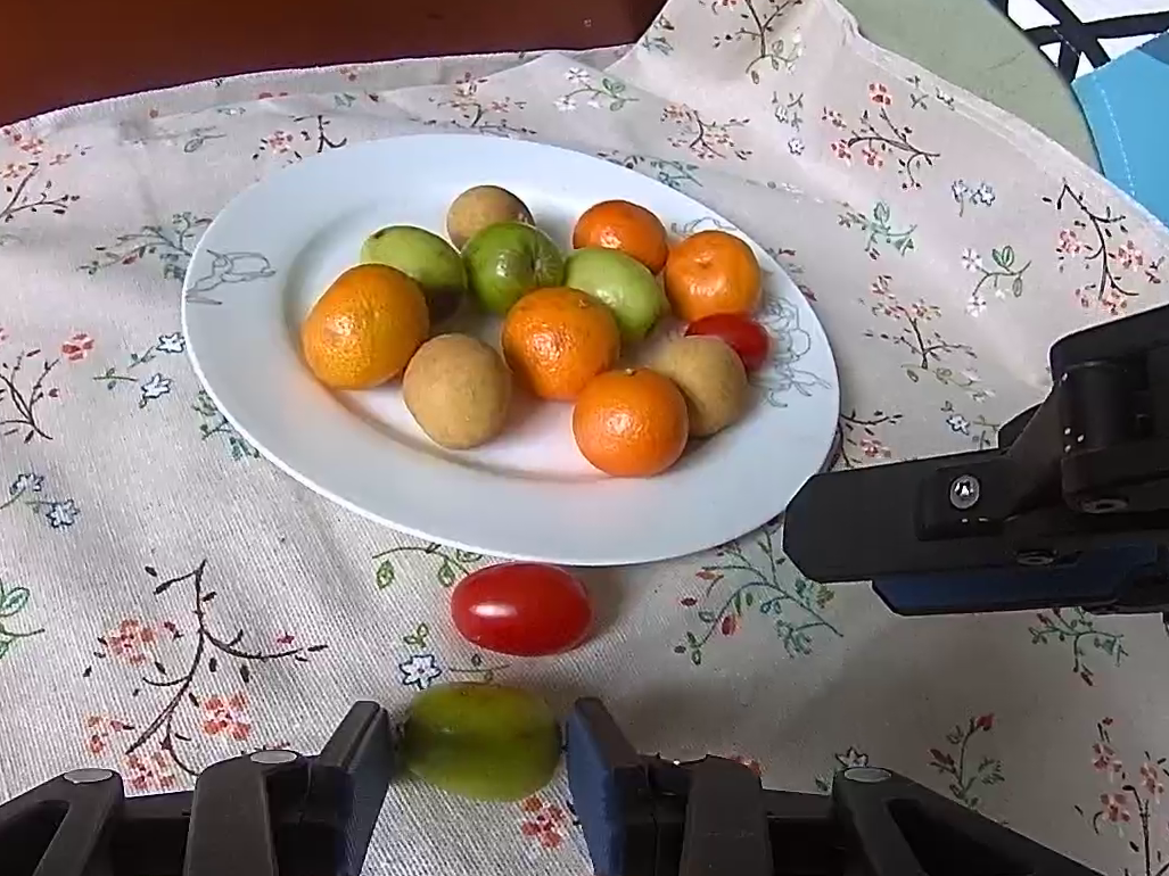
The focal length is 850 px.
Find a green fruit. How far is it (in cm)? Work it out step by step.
Location: (470, 738)
Edge pixels: (472, 797), (489, 685)
Size in pixels = √((489 − 472)² + (797 − 685)²) = 113 px
Real size ≈ 2.2 cm
Distance from the camera = focal length × real size ÷ size in pixels = 850 × 2.2 ÷ 113 = 16.5 cm
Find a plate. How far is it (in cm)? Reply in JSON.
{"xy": [521, 493], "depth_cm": 20.7}
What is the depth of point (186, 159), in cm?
29.3
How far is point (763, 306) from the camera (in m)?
0.273
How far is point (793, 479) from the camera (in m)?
0.220
